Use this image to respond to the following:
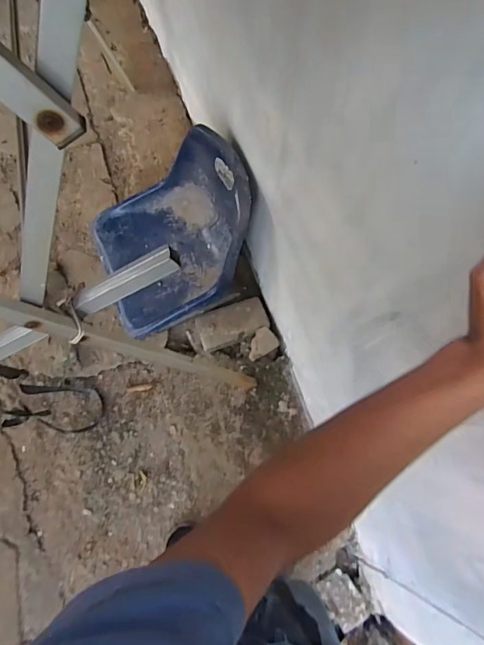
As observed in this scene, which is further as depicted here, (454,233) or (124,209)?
(124,209)

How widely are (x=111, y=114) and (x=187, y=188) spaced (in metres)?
0.570

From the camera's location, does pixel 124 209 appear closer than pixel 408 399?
No

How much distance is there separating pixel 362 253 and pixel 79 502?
3.724ft

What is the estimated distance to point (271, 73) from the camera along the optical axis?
0.732m

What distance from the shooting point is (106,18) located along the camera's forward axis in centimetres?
184.7

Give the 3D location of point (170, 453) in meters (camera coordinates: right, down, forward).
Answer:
(-0.216, 0.374, 1.357)

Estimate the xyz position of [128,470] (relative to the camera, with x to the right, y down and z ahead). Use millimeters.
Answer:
(-337, 421, 1349)

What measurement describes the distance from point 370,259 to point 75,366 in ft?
3.338

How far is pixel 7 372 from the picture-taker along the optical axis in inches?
40.90

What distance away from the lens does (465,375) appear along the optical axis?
343 mm

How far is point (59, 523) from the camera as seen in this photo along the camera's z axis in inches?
52.44

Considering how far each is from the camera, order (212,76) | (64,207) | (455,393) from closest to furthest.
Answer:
(455,393) < (212,76) < (64,207)

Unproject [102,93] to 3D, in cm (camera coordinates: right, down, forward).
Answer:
(-59.5, -97.2, 166.7)

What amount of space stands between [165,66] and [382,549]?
185.5 cm

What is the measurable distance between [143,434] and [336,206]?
96.6cm

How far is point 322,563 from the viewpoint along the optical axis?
1355mm

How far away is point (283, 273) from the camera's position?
3.755 feet

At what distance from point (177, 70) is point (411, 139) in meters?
1.459

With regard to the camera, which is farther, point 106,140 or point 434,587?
point 106,140

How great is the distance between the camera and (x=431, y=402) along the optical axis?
34.9cm

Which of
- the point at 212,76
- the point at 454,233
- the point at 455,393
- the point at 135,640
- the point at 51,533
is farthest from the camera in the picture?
the point at 51,533

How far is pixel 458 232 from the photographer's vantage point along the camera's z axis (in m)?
0.433
